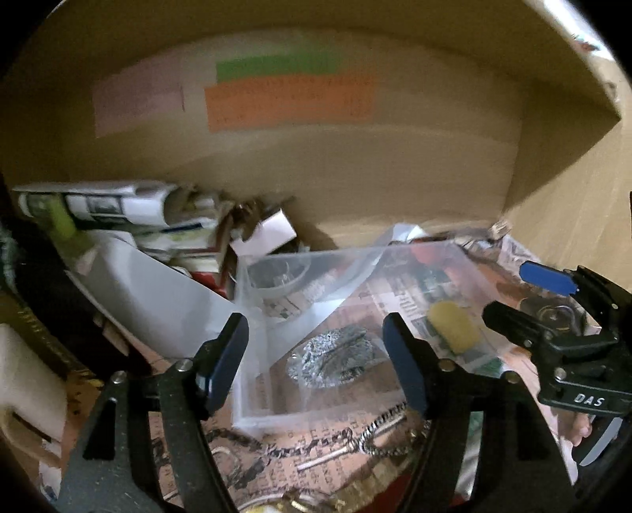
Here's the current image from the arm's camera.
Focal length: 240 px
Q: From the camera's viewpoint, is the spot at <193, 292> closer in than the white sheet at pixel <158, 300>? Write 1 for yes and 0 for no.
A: 0
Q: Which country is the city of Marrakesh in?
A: Marrakesh is in Morocco.
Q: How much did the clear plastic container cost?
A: I can't tell its price from the photo.
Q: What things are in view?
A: I can see a clear plastic container, a shiny silver bundle, a yellow block, metal chains, a pile of papers, coloured notes on the back panel and black gripper parts.
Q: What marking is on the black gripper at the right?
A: It has the letters DAS printed on it in white.
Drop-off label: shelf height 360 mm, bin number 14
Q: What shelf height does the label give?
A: The label gives a shelf height of 360 mm.
